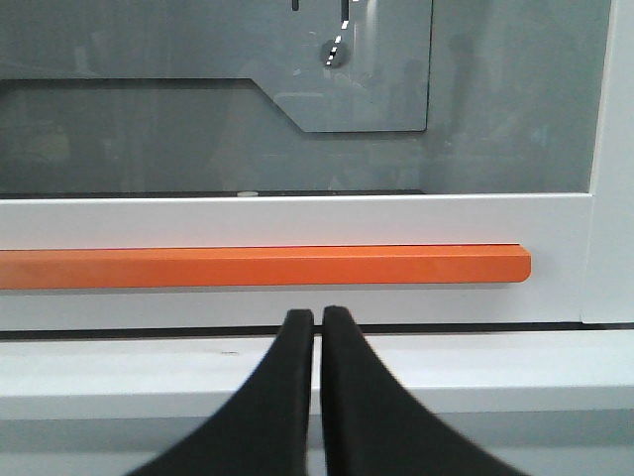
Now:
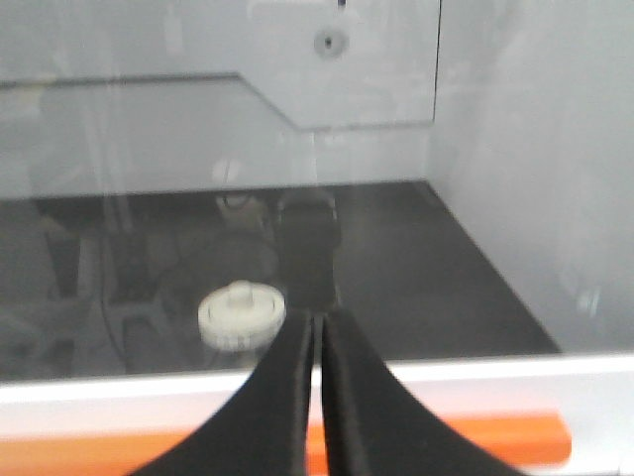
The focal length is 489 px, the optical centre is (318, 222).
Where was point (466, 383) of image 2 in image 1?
[439, 208]
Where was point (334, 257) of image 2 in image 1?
hidden
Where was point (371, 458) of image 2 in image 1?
on the gripper
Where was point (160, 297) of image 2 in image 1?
hidden
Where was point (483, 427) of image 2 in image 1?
[455, 248]
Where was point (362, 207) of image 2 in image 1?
hidden
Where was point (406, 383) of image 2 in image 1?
[389, 207]
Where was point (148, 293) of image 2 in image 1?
hidden
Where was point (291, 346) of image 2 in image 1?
on the gripper
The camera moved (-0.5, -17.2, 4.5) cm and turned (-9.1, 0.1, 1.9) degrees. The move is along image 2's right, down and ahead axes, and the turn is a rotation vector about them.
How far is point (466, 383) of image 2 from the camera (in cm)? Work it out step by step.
Same point in image 1: (439, 208)
Lens distortion: small
Without the rotation = (439, 208) rotated by (9.1, -0.1, -1.9) degrees = (438, 125)
Disparity in y = 125 - 383 = -258 px
Pixels from centre = 125 - 222 = -97 px
Depth = (focal length · move down - pixels from centre · move ahead) / disparity = (489 · (-17.2) - (-97) · 4.5) / (-258) = (-8410.8 - (-436.5)) / (-258) = -7974.3 / (-258) = 30.9 cm
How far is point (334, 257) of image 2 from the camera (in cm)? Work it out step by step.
Same point in image 1: hidden, so can't triangulate
Depth ≈ 69.9 cm
